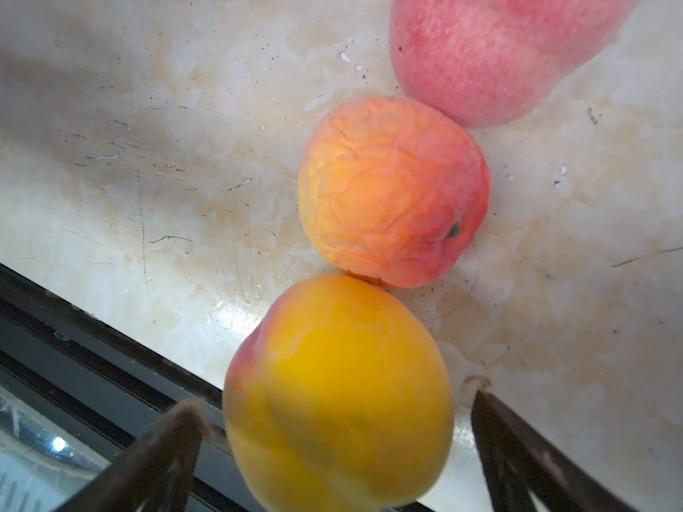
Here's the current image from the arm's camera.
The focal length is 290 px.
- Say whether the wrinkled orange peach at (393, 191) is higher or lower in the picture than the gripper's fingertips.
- The wrinkled orange peach at (393, 191) is higher in the picture.
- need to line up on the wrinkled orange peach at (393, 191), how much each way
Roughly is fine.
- 17 millimetres to the right and 62 millimetres up should do it.
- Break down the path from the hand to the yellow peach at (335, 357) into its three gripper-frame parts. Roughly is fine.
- I'd say 1 millimetre to the left, 24 millimetres up and 0 millimetres forward.
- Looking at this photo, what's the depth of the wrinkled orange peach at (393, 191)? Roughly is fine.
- 91 millimetres from the camera.
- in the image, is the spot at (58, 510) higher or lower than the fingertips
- In the image, the spot at (58, 510) appears lower than the fingertips.
